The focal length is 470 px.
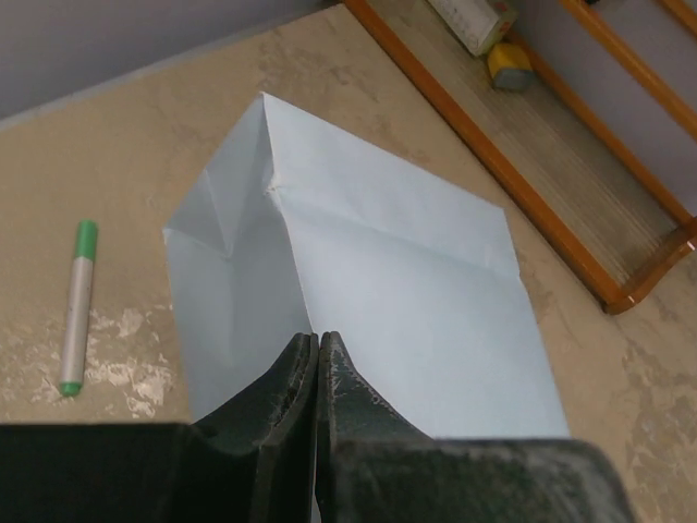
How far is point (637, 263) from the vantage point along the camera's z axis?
50.7cm

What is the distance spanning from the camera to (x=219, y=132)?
410 millimetres

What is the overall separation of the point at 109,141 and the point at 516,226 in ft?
1.253

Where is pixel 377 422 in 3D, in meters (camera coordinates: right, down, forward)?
(0.005, 0.027, 0.079)

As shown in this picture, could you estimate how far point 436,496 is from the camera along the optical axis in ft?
0.099

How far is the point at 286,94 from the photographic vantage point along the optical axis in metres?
0.450

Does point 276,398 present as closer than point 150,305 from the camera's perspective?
Yes

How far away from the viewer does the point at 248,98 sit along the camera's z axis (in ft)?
1.425

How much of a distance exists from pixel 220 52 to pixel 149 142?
0.407ft

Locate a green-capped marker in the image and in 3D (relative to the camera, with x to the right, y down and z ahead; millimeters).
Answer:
(77, 305), at (-183, 30, 313)

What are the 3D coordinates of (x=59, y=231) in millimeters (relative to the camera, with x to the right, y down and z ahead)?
(-210, -22, 336)

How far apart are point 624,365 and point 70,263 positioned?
0.490 meters

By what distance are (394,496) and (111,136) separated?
415mm

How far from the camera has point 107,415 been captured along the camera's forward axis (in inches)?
11.85

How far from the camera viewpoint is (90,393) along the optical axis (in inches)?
11.92

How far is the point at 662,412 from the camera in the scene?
1.454 ft

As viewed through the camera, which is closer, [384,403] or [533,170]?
[384,403]

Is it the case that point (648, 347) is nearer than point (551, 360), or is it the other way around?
point (551, 360)
